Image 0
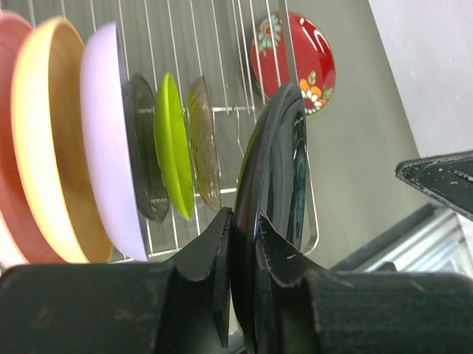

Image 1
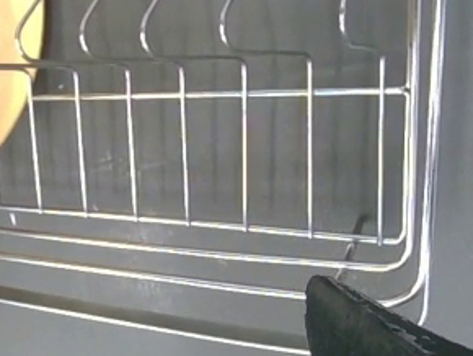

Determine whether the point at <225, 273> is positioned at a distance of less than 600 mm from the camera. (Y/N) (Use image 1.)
Y

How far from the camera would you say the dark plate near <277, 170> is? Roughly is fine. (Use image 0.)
roughly 166 mm

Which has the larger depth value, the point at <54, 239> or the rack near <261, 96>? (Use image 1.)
the point at <54, 239>

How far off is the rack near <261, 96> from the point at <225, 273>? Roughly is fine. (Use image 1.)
roughly 93 mm

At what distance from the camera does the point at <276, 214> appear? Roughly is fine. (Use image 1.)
roughly 325 mm

